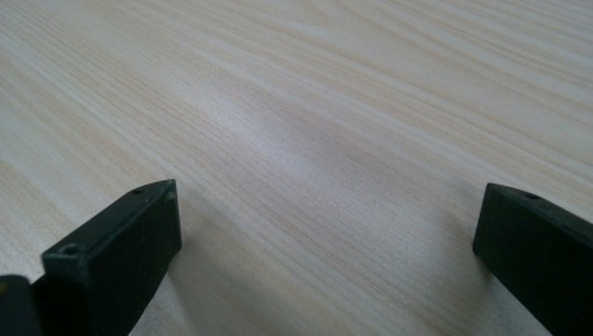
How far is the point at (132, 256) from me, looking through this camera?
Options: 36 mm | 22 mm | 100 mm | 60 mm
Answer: 60 mm
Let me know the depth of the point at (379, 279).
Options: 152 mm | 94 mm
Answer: 94 mm
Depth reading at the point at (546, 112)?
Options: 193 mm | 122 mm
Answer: 122 mm
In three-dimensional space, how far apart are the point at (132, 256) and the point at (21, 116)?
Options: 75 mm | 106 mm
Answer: 106 mm
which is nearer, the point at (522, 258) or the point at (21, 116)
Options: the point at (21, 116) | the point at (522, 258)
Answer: the point at (522, 258)
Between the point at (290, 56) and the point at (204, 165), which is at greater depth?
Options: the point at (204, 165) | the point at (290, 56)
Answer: the point at (290, 56)
